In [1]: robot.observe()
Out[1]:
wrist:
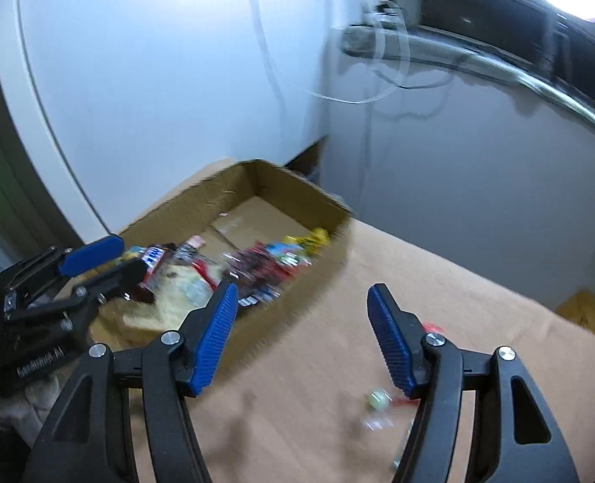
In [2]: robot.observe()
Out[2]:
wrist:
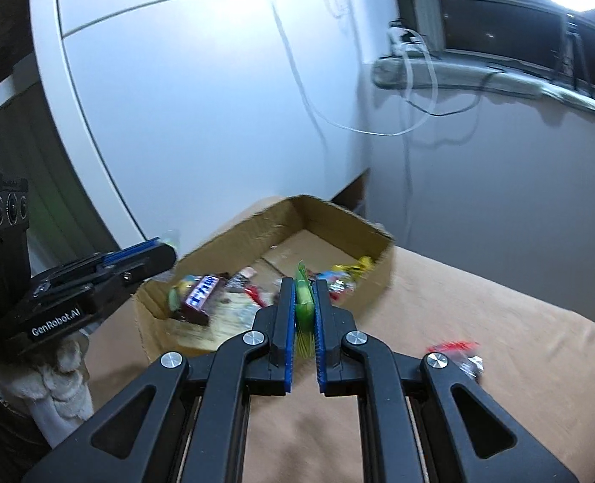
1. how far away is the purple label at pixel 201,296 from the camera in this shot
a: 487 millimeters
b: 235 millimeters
b
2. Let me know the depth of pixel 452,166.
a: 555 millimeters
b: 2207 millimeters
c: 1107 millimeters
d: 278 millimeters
a
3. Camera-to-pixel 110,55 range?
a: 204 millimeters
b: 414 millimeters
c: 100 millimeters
a
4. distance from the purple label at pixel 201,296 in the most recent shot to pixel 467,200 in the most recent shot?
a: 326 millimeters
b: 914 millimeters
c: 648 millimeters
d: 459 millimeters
c
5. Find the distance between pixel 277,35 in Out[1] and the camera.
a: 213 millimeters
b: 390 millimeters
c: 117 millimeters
b
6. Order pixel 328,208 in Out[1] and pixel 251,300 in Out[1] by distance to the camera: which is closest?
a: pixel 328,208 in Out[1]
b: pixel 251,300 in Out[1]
b
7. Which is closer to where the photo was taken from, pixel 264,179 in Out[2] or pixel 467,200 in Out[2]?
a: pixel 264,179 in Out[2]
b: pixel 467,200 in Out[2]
a
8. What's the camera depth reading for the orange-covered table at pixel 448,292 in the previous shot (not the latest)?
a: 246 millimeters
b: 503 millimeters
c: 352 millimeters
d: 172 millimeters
a
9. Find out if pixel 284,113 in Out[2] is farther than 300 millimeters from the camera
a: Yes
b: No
a
